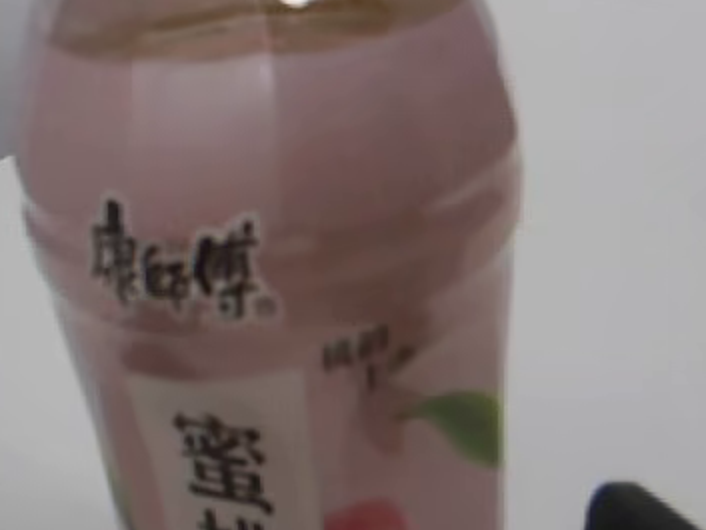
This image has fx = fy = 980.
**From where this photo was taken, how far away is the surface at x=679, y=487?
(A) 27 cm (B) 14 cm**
A

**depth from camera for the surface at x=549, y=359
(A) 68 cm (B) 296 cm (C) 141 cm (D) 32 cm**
D

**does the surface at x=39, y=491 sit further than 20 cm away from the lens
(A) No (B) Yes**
B

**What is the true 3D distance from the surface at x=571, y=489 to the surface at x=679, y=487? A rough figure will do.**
3 cm

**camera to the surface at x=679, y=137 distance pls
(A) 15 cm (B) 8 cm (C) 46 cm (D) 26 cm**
C

